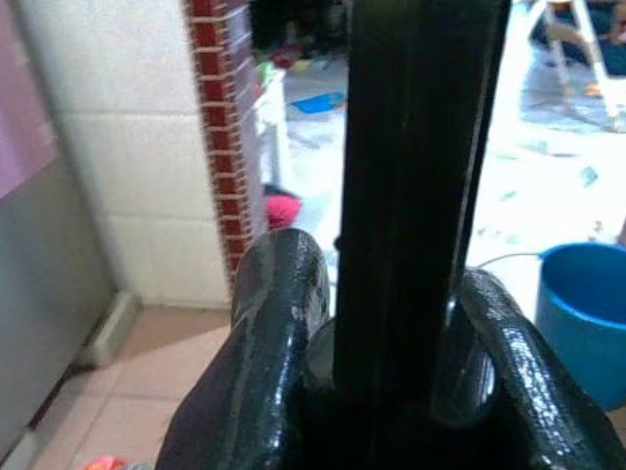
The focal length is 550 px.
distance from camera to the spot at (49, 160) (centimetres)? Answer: The spot at (49, 160) appears at a camera distance of 100.5 cm.
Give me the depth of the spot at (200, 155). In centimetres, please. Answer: Seen from the camera, the spot at (200, 155) lies at a depth of 111.2 cm.
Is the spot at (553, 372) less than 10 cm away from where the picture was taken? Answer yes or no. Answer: yes
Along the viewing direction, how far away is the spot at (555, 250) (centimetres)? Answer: The spot at (555, 250) has a depth from the camera of 104.3 cm.
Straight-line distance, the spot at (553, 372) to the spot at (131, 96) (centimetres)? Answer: Going straight from the spot at (553, 372) to the spot at (131, 96) covers 111.0 cm.
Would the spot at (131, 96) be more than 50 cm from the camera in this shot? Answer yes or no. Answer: yes
